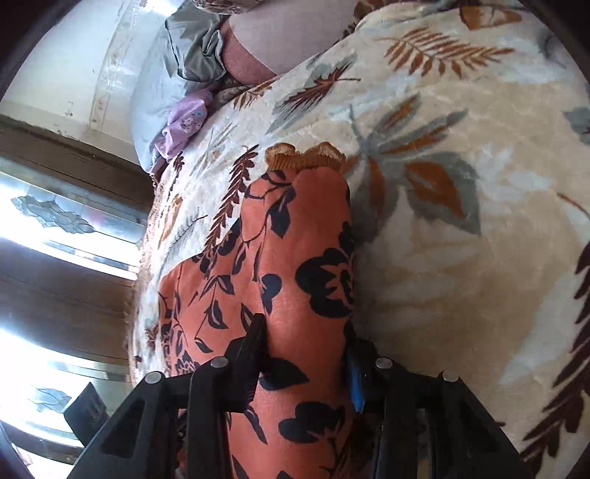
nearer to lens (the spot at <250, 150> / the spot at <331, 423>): The spot at <331, 423>
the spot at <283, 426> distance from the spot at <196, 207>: 0.373 meters
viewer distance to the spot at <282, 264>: 0.108 meters
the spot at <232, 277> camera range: 0.147 meters
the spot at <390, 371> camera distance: 0.070 meters
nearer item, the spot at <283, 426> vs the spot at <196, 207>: The spot at <283, 426>
